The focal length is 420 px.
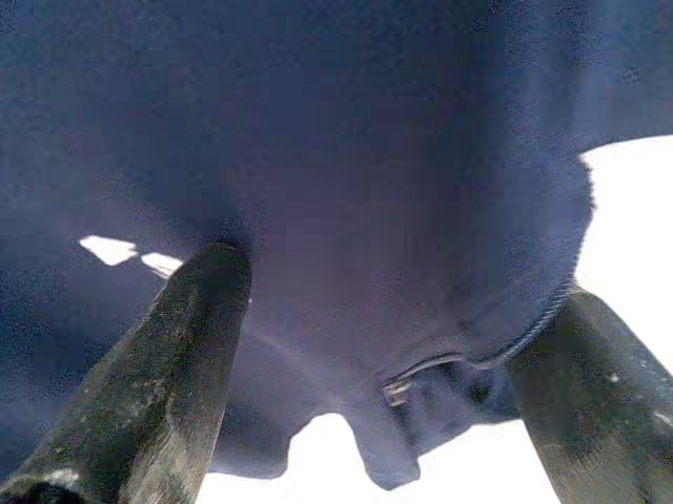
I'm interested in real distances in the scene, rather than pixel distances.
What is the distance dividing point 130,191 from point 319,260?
0.046m

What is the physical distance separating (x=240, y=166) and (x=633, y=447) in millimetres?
79

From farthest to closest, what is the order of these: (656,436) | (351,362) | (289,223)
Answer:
(351,362), (289,223), (656,436)

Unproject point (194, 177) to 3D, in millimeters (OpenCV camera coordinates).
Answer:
(-30, -16, 89)

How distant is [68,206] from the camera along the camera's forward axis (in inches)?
3.78

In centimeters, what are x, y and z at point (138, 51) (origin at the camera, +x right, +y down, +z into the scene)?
(-3.2, -3.2, 6.8)

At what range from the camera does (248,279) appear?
0.092 metres

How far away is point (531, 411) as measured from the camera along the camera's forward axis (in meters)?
0.076

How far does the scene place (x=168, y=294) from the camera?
0.235ft

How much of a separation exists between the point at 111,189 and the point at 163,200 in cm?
1.1

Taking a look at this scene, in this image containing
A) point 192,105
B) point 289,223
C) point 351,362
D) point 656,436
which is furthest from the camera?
point 351,362

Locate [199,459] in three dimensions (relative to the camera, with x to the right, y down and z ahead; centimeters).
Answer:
(-2.2, 3.2, 6.6)

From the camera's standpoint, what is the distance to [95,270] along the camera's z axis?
0.114m

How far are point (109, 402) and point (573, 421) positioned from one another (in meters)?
0.069

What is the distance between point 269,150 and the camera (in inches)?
3.23

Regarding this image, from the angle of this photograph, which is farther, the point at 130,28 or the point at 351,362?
the point at 351,362

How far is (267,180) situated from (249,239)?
0.018m

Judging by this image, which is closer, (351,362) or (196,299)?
(196,299)

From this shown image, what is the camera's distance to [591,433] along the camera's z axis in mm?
63

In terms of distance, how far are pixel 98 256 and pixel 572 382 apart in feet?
0.364

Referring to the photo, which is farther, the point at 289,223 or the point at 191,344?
the point at 289,223

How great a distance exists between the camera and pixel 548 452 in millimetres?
72

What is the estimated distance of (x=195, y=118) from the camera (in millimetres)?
77
